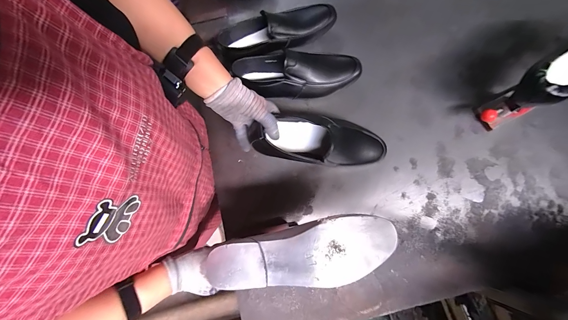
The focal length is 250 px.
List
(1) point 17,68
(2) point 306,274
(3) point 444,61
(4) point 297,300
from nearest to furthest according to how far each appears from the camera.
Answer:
(1) point 17,68, (2) point 306,274, (4) point 297,300, (3) point 444,61

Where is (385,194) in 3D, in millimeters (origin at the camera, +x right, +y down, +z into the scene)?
(228, 78, 564)

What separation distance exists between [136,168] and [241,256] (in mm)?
217

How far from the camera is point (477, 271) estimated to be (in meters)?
0.529

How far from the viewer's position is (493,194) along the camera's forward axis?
0.557 m

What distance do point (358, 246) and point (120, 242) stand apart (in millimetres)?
303

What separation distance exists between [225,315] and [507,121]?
1.288 metres

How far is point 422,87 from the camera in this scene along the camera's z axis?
600mm

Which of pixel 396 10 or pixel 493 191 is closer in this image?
pixel 493 191

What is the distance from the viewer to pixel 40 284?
191 millimetres

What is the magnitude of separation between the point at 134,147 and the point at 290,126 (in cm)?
32.8

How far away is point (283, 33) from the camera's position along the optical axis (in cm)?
59.0

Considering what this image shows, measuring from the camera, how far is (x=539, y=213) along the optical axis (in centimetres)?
54.5

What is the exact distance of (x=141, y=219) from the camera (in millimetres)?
275

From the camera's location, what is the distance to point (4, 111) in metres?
0.148

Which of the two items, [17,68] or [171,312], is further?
[171,312]

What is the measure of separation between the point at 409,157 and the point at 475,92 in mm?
246

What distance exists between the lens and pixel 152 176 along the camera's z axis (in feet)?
0.909

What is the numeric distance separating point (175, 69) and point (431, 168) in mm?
554

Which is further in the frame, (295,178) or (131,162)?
(295,178)

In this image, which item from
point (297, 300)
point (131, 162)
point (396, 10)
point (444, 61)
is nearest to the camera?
point (131, 162)

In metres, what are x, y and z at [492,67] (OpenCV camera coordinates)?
(0.502, -0.222, 0.608)

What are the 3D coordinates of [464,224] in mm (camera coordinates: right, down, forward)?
(392, 139, 546)
